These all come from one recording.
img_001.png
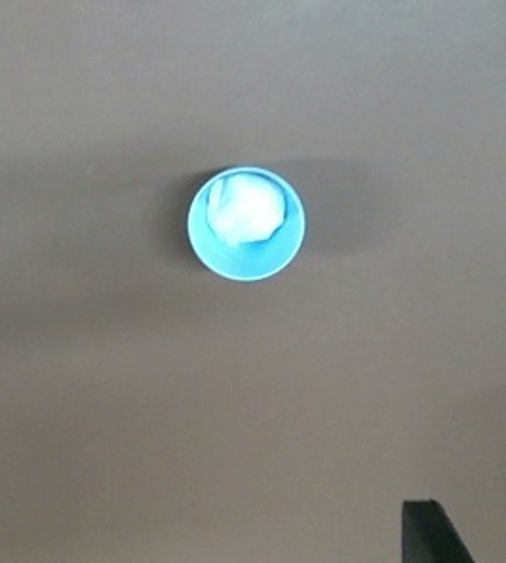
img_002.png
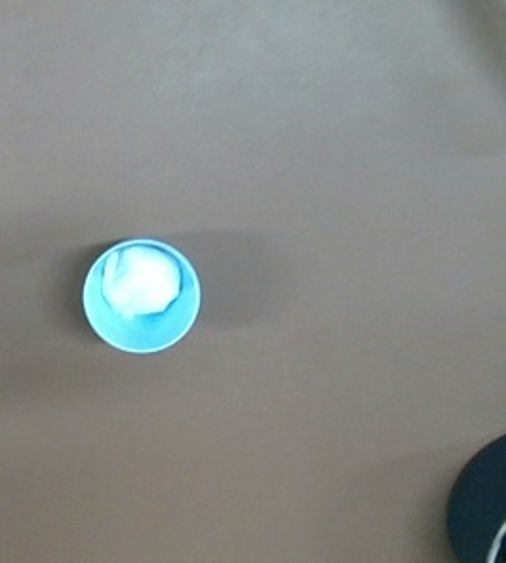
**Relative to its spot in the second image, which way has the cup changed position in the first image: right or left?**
Right

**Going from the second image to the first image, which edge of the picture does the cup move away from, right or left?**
Left

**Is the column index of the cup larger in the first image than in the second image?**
Yes

